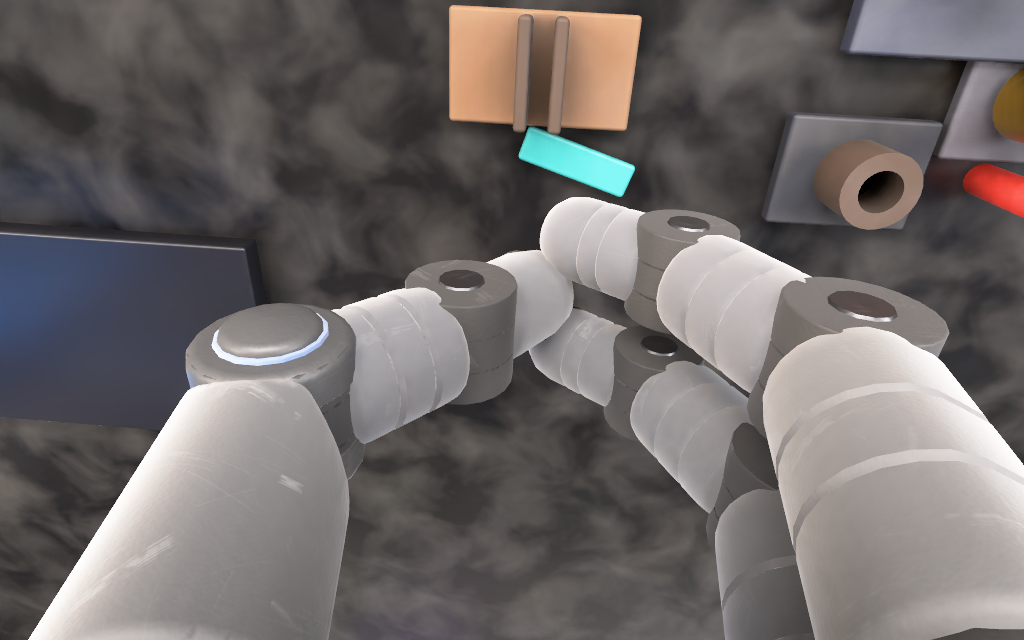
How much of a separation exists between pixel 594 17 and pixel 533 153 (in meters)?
0.069

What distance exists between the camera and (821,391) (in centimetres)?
7.4

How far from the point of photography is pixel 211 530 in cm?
6.2

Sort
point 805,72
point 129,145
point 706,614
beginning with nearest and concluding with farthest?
point 805,72
point 129,145
point 706,614

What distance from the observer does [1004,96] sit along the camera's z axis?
0.264 metres

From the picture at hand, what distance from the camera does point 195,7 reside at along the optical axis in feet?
0.928

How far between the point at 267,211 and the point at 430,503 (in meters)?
0.239

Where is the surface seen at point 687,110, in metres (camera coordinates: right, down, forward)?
(0.089, -0.106, 0.292)

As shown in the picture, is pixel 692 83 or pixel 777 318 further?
pixel 692 83

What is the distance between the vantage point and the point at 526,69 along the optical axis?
0.252m

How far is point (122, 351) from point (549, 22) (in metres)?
0.322

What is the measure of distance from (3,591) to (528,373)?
1.751 feet

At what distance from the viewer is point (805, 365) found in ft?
0.262

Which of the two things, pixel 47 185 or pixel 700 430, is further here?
pixel 47 185

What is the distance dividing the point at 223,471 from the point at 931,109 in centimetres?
34.6

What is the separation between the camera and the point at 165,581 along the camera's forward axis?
0.056 m

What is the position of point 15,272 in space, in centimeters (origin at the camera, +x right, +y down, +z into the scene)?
(-29.4, -2.8, 34.2)

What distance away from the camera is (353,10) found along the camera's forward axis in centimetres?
27.9

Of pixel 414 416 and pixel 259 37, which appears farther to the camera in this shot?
pixel 259 37

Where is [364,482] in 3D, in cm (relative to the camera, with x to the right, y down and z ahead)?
(-10.9, 12.0, 42.9)

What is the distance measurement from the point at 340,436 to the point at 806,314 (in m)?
0.078

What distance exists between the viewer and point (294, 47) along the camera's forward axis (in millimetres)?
289

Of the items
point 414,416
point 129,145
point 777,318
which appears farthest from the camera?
point 129,145
